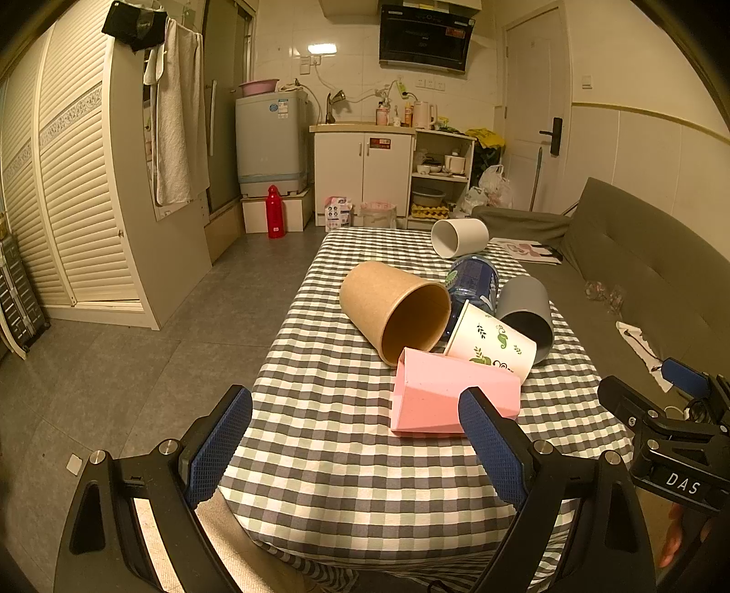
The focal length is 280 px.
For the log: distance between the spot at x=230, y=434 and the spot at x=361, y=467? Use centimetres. 13.0 centimetres
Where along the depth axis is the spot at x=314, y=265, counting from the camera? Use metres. 0.445 metres
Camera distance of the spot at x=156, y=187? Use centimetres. 92.0 centimetres
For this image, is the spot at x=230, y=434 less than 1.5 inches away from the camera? no
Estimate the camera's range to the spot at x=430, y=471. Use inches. 7.0 inches
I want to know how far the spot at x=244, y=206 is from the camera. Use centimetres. 190.0 centimetres
